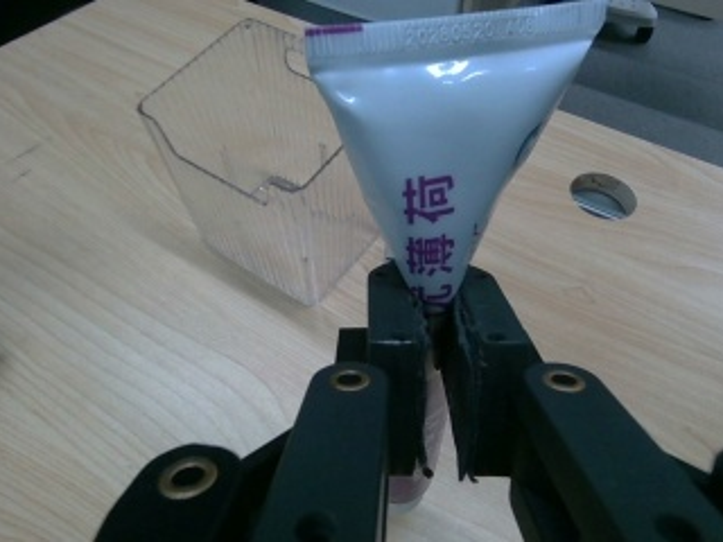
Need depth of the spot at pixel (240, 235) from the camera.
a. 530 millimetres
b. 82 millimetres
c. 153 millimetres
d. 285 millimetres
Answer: d.
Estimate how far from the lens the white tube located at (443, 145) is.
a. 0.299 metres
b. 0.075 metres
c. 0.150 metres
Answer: b.
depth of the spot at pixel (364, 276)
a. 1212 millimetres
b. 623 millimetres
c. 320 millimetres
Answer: c.
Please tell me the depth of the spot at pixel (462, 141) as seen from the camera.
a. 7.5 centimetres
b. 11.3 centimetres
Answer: a.
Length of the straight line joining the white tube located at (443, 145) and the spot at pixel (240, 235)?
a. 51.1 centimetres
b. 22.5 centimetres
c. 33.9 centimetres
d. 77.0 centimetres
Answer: b.
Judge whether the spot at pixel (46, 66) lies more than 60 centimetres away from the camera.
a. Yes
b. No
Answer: b.
